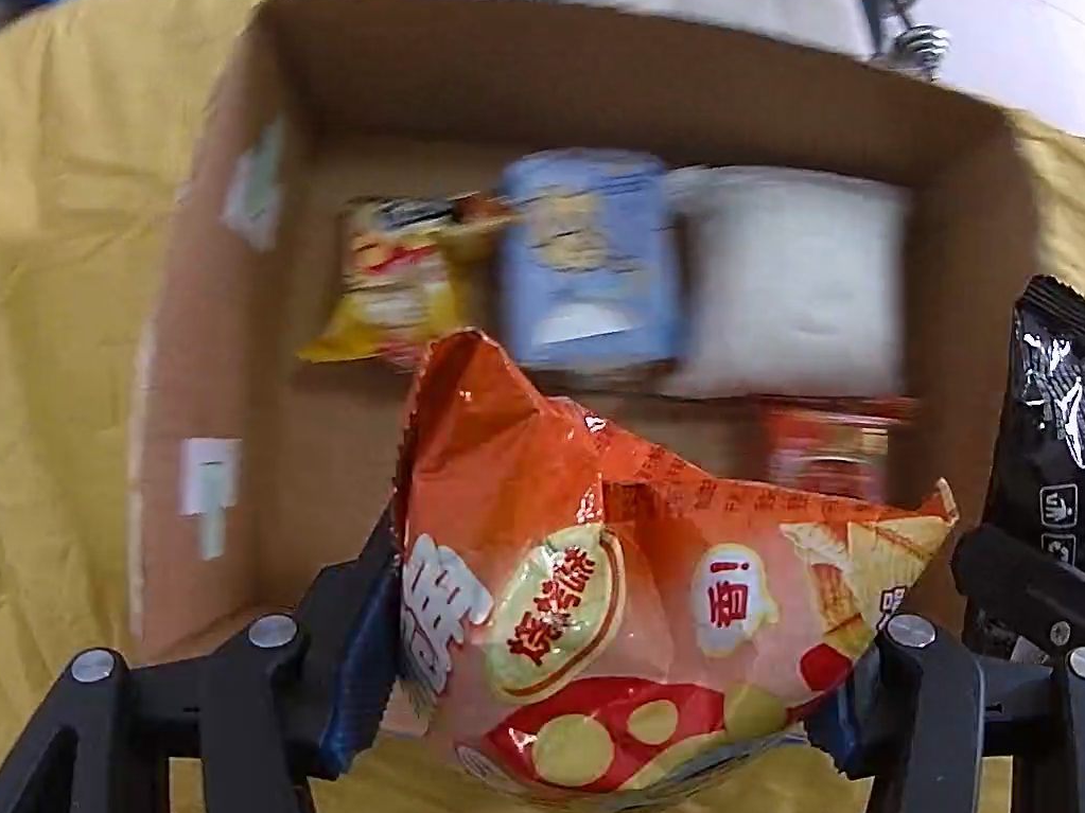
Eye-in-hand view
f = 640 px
**Let me check the distance from the pale blue packet near (589, 270) to the white soft pack near (795, 270). I need it in centimeters. Round it.**
Around 10 centimetres

**Let me check the distance from the small yellow snack bag near (392, 292) to the open brown cardboard box near (244, 292). I need it in centimeters. Round it.**
Around 7 centimetres

**Let me check the distance from the red packet near (827, 451) to the puffy orange foil chip bag near (647, 599). I need it in centimeters. Round it.**
Around 23 centimetres

**17 centimetres of clearance, enough for the pale blue packet near (589, 270)?**
Yes

**I want to know how far the white soft pack near (795, 270) is from the camera. I need it in centimeters. Round it.**
Around 29 centimetres

**i need the depth for the open brown cardboard box near (244, 292)
I need it in centimeters. Round it.**
Around 27 centimetres

**Quick one: depth of the puffy orange foil chip bag near (647, 599) (centimeters)? Round it.**
Around 8 centimetres

